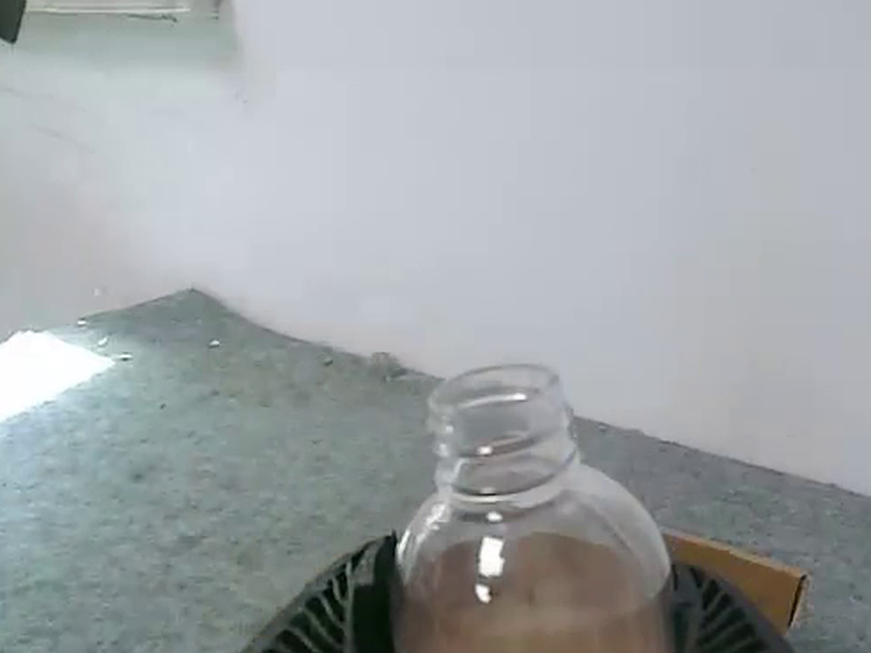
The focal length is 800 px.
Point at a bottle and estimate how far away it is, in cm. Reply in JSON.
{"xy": [537, 646], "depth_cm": 11.0}
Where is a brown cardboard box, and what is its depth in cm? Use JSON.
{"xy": [772, 586], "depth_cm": 31.6}
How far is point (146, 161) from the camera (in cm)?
67.9
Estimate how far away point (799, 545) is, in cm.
41.6
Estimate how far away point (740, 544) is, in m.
0.42
